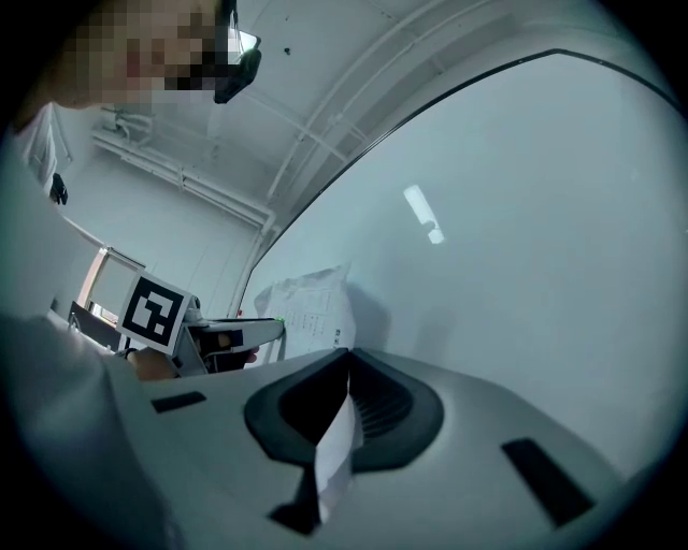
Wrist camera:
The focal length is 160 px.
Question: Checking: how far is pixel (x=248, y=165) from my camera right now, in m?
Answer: 2.060 m

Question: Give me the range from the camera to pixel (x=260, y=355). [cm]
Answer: 25.6 cm

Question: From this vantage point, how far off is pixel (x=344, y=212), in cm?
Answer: 21.6 cm

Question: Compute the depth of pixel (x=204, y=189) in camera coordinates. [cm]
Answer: 151.6 cm

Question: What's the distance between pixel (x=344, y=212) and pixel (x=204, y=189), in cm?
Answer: 238.7 cm

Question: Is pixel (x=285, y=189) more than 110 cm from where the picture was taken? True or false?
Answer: true

